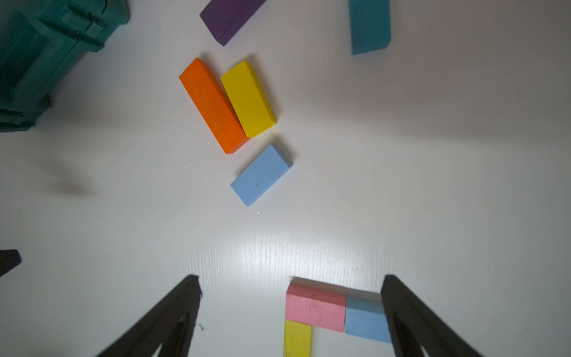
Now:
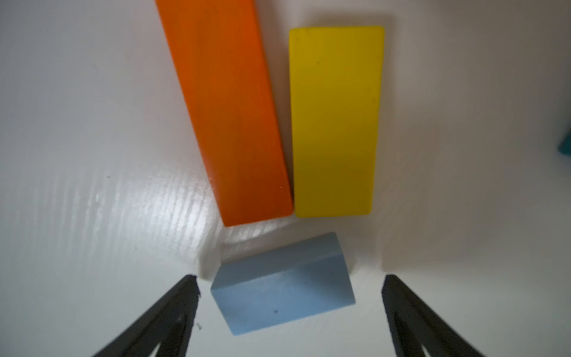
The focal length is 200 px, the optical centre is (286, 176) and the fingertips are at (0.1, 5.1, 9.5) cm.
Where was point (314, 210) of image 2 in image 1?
[253, 131]
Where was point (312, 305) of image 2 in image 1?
[271, 175]
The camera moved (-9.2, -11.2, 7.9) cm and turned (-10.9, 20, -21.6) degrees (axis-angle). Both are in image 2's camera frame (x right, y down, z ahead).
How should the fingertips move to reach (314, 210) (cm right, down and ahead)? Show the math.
Match in image 1: (253, 131)
Lens distortion: small
Without the rotation = (253, 131) rotated by (10.9, -20, 21.6) degrees = (202, 55)
Shift in y = 55 - 210 = -155 px
Pixels from centre = 55 - 176 = -121 px
Depth = (focal length · move down - pixels from centre · move ahead) / shift = (200 · (-11.2) - (-121) · 7.9) / (-155) = (-2240 - (-955.9)) / (-155) = -1284.1 / (-155) = 8.3 cm
Right of the camera = (x - centre x) · depth / focal length = (314 - 286) · 8.3 / 200 = 1.2 cm
Down from the camera = (y - centre y) · depth / focal length = (210 - 176) · 8.3 / 200 = 1.4 cm
From the fingertips = (right, down, depth) - fingertips = (1.2, 1.4, 8.3) - (0.1, 5.1, 9.5) = (1.1, -3.7, -1.2) cm
Between the fingers? no
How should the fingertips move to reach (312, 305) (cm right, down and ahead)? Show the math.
Match in image 1: (271, 175)
Lens distortion: small
Without the rotation = (271, 175) rotated by (10.9, -20, 21.6) degrees = (205, 115)
Shift in y = 115 - 305 = -190 px
Pixels from centre = 115 - 176 = -61 px
Depth = (focal length · move down - pixels from centre · move ahead) / shift = (200 · (-11.2) - (-61) · 7.9) / (-190) = (-2240 - (-481.9)) / (-190) = -1758.1 / (-190) = 9.3 cm
Right of the camera ≈ 1.2 cm
Down from the camera ≈ 5.6 cm
From the fingertips = (right, down, depth) - fingertips = (1.2, 5.6, 9.3) - (0.1, 5.1, 9.5) = (1.1, 0.5, -0.2) cm
Between the fingers? yes
